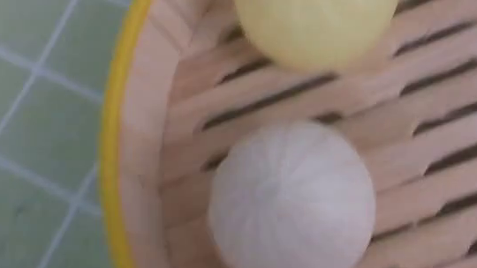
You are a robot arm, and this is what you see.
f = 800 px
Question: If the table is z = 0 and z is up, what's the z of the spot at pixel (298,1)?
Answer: 6 cm

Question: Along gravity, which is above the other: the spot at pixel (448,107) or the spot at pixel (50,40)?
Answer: The spot at pixel (448,107)

